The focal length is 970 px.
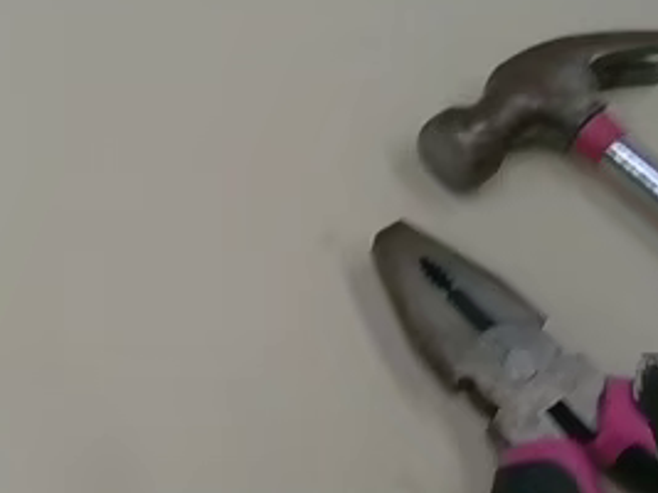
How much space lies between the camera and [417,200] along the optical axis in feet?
0.83

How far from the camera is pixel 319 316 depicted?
0.24 m

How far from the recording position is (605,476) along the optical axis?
215 mm

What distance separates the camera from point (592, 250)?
25.1cm

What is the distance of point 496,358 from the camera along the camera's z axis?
0.732 feet

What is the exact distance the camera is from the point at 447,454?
0.22 meters

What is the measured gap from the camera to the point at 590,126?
0.837 ft

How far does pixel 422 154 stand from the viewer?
0.26 metres

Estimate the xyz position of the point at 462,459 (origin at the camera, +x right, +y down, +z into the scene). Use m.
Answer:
(0.030, 0.048, 0.220)

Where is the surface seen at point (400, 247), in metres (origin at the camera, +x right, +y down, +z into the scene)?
(0.017, 0.001, 0.235)

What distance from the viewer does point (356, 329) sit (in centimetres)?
23.4

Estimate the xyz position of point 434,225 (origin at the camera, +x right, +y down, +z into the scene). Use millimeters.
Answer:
(26, -5, 251)
